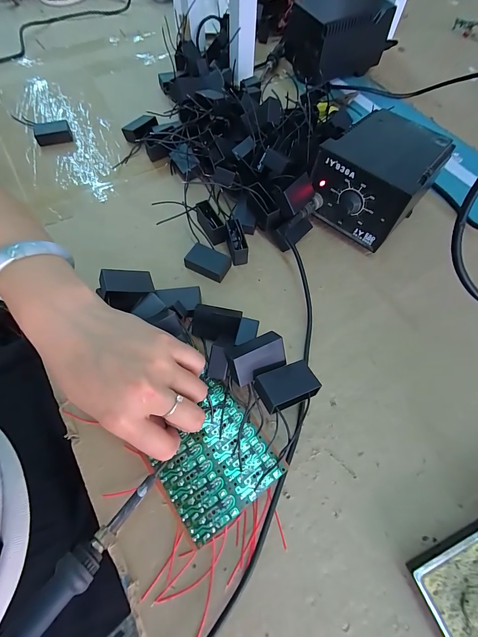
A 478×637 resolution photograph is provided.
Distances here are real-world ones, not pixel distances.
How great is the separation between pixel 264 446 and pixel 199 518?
7.4 cm

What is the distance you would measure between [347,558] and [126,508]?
0.177m

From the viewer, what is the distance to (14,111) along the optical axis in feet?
1.501

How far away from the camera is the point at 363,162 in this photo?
0.302 m

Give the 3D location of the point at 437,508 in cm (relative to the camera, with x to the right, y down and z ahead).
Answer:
(17.0, 16.3, 24.7)

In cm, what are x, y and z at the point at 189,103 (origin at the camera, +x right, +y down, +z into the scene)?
(-7.1, -30.9, 41.5)

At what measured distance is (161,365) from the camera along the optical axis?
20.1cm

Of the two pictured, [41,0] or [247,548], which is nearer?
[247,548]

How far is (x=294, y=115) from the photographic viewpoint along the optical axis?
38.9cm

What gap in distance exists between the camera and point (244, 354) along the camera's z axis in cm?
23.2

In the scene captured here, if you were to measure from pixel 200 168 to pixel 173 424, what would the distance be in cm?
33.8

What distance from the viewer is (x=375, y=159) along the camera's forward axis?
1.009 ft

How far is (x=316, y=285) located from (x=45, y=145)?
448 millimetres

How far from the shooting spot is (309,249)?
365 mm

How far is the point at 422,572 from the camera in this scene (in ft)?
0.697

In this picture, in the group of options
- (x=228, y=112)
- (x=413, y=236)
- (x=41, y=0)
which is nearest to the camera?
(x=413, y=236)

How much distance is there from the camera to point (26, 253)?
0.699ft

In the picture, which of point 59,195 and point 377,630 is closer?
point 377,630

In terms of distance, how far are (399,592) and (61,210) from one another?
1.711 feet

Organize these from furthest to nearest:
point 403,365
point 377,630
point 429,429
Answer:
point 403,365 > point 429,429 > point 377,630

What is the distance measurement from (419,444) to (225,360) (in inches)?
7.80

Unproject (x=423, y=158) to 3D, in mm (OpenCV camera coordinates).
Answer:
(202, -175, 316)

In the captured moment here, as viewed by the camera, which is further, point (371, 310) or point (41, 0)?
point (41, 0)
